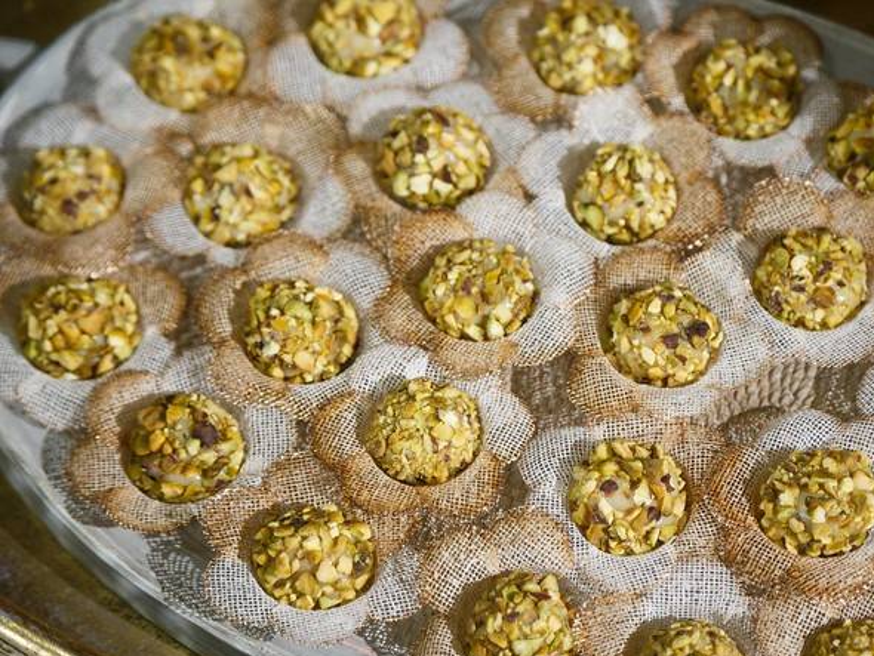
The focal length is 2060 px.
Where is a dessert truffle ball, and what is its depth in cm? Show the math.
Pixel: (182, 449)
Opposite edges: (123, 458), (242, 439)
Size in pixels = √((242 - 123)² + (458 - 439)²) = 121 px
True size ≈ 3.0 cm
Depth = focal length · true size / size in pixels = 2060 · 3.0 / 121 = 51.1 cm
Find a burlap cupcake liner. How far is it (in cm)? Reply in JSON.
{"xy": [839, 570], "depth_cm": 50.5}
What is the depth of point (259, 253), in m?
0.540
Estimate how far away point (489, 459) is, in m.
0.520
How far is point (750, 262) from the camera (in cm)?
53.6
